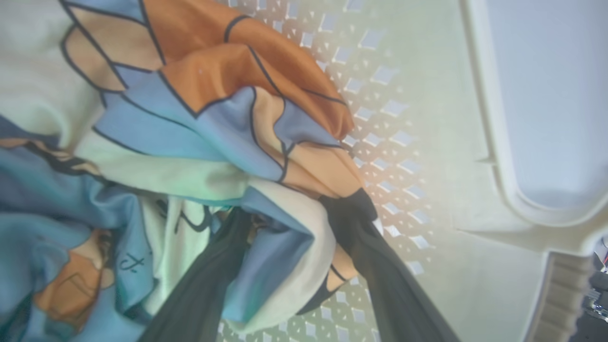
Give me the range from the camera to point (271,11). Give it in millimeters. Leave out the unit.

93

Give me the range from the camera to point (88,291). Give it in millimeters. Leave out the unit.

87

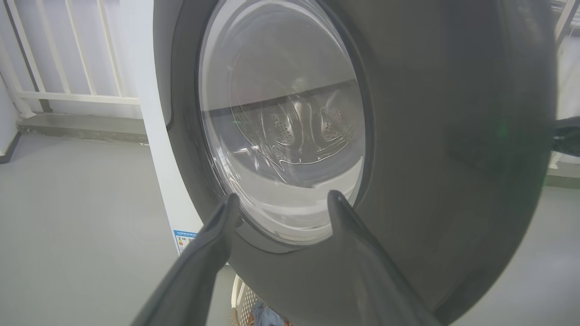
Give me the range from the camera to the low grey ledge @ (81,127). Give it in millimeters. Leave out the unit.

1302

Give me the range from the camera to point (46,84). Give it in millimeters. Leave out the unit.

1217

